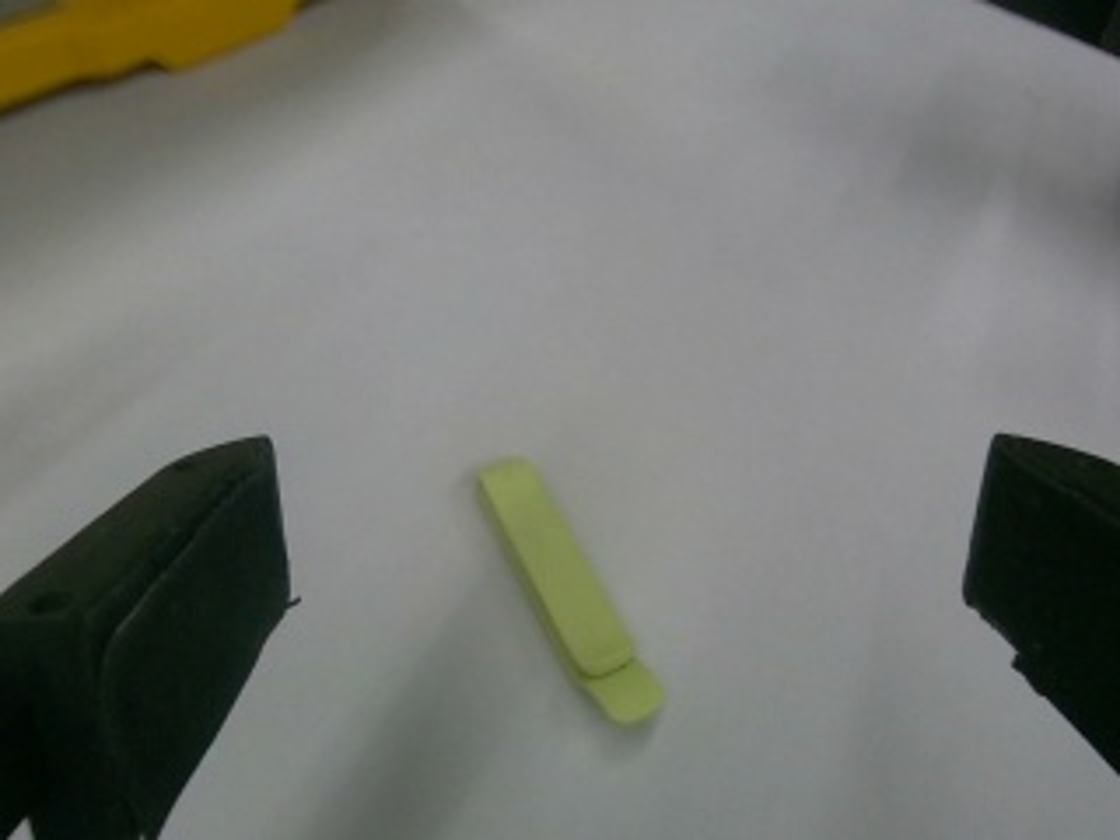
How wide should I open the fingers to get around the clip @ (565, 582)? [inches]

0.6

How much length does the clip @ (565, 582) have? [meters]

0.066

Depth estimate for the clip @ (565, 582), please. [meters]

0.165

